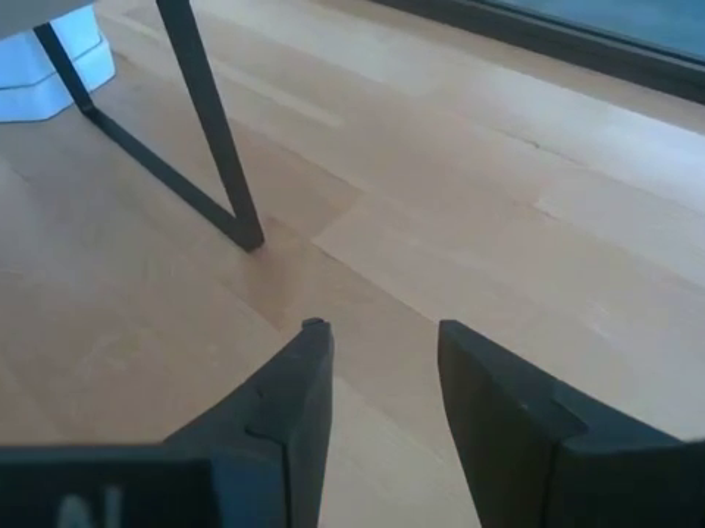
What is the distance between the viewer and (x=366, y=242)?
254mm

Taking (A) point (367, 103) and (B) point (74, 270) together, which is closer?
(B) point (74, 270)

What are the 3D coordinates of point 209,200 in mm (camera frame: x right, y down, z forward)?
(-83, -37, 279)

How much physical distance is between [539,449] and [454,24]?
0.394 m

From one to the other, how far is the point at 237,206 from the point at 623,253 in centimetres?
19.3

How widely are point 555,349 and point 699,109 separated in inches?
8.42

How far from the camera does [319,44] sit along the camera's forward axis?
1.249 feet

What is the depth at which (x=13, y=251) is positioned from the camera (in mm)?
262

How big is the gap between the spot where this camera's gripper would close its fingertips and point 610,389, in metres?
0.136

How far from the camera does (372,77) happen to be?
1.144ft

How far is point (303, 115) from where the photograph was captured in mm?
324

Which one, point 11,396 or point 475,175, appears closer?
point 11,396

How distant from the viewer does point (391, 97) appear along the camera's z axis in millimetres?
332

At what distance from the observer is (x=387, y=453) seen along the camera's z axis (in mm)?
188

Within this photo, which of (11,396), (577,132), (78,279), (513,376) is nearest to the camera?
(513,376)

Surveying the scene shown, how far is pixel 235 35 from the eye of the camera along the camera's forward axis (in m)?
0.397

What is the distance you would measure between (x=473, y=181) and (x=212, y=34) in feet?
0.880

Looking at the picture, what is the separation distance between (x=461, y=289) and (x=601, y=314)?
0.208 ft

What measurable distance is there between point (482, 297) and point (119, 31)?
0.393 m

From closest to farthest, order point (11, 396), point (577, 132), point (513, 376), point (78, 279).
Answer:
1. point (513, 376)
2. point (11, 396)
3. point (78, 279)
4. point (577, 132)

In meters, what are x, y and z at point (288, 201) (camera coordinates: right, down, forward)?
(-0.037, -0.036, 0.276)

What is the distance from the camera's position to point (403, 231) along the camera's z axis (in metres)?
0.257

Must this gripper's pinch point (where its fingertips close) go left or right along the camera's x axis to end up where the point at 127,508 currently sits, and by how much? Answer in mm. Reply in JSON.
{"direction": "left", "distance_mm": 27}

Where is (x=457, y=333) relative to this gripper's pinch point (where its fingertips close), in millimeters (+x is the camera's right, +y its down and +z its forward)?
(12, -4, -11)

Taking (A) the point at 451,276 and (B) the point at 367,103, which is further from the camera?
(B) the point at 367,103

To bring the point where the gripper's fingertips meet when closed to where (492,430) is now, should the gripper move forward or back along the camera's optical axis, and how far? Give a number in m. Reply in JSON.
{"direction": "back", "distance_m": 0.031}

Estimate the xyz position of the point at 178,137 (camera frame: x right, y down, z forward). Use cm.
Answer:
(-11.6, -8.5, 31.8)
